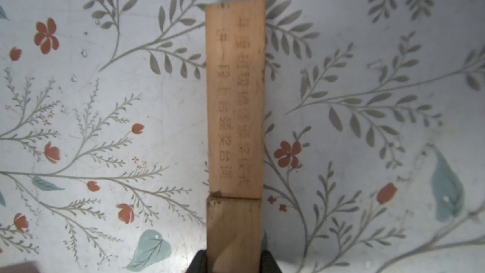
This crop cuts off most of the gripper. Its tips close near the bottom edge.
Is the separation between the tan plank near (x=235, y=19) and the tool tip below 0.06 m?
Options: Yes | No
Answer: No
